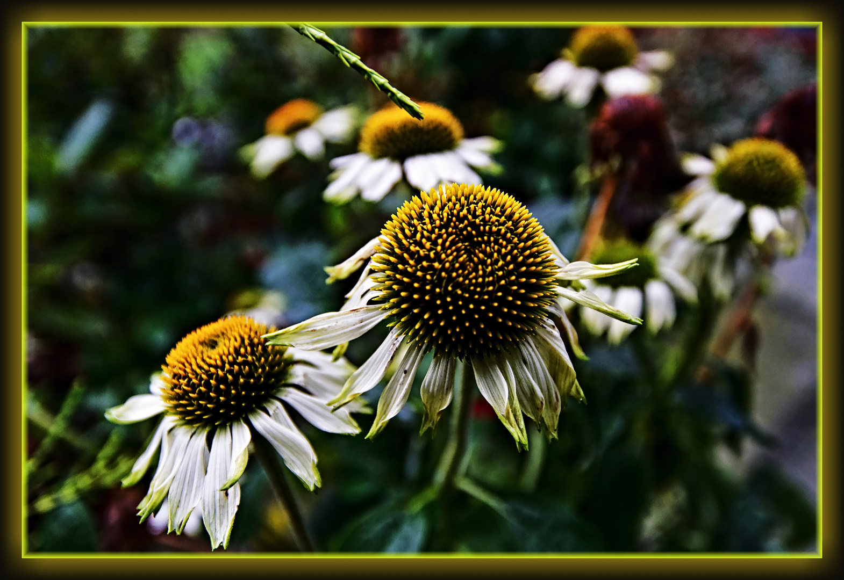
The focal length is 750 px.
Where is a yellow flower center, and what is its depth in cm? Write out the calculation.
Position in the image: (464, 270)
Opposite edges: (380, 245), (553, 297)
Size in the image = sqrt((553 - 380)**2 + (297 - 245)**2) = 181 px
Actual size ~ 3.5 cm
Distance from the camera = focal length * actual size / size in the image = 750 * 3.5 / 181 = 14.5 cm
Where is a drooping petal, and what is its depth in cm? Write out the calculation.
Position in the image: (213, 493)
Opposite edges: (214, 549), (221, 426)
Size in the image = sqrt((221 - 214)**2 + (549 - 426)**2) = 123 px
Actual size ~ 2.4 cm
Distance from the camera = focal length * actual size / size in the image = 750 * 2.4 / 123 = 14.6 cm
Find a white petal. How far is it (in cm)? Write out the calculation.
Position in the image: (328, 328)
Opposite edges: (266, 343), (386, 314)
Size in the image = sqrt((386 - 266)**2 + (343 - 314)**2) = 123 px
Actual size ~ 2.3 cm
Distance from the camera = focal length * actual size / size in the image = 750 * 2.3 / 123 = 14.0 cm
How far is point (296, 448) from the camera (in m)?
0.15
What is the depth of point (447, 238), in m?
0.14
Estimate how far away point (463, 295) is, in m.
0.14
